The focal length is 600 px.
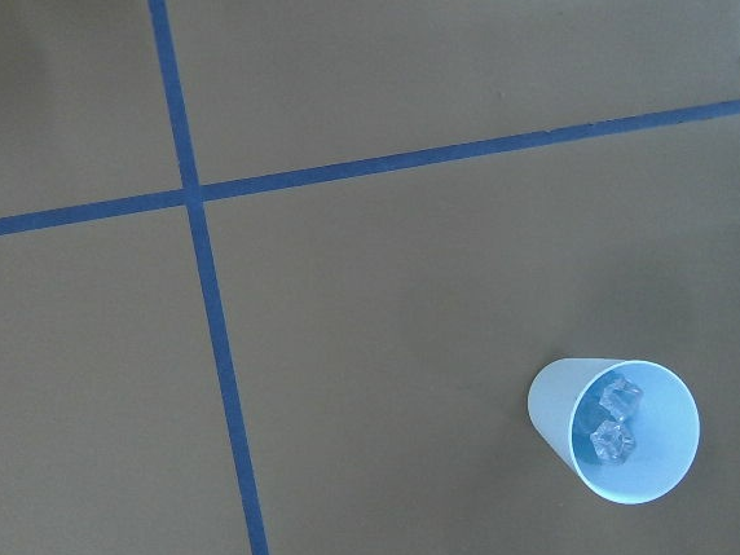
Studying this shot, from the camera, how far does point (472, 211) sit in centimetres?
39.2

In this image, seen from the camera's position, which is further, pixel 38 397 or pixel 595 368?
pixel 38 397

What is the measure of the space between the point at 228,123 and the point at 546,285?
0.753ft

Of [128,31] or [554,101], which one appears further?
[554,101]

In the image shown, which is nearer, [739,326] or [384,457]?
[384,457]

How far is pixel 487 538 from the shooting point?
0.39 meters

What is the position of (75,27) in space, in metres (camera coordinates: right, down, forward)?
(-0.175, -0.149, 0.361)

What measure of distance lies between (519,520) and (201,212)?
28.6 cm

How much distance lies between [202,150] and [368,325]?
149 mm

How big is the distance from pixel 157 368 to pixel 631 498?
281 millimetres

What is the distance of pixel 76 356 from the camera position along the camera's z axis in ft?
1.19

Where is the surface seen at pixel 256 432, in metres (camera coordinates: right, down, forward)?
(-0.070, 0.096, 0.375)

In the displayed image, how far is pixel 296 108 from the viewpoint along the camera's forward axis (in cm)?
37.8

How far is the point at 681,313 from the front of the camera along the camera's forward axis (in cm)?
41.1

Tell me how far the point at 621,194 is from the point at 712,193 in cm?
6.9

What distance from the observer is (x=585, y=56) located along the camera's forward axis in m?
0.40

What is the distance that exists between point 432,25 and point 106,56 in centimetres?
20.3

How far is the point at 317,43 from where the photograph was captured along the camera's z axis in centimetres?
38.0

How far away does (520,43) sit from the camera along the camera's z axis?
1.301 feet

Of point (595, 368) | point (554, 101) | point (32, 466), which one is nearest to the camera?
point (595, 368)

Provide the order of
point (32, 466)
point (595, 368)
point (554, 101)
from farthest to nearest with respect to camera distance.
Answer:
point (554, 101)
point (32, 466)
point (595, 368)

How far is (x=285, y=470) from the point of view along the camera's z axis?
37.7cm

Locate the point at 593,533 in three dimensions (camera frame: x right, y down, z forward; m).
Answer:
(0.151, 0.173, 0.403)
